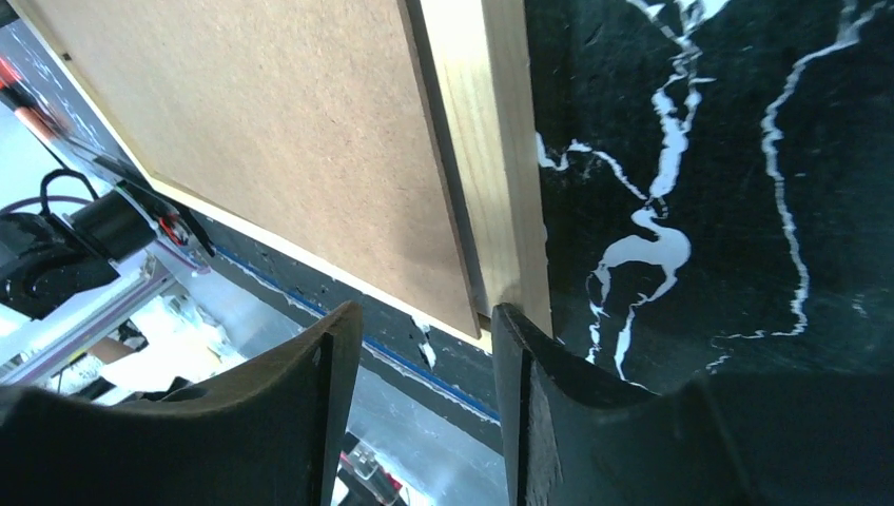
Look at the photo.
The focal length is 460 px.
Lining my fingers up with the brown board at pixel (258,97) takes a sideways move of 6 cm left.
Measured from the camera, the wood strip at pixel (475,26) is 9 cm away.
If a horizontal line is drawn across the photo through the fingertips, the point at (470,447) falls below it.
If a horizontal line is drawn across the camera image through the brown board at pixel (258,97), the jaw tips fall below it.
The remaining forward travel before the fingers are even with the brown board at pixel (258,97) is 7 cm.
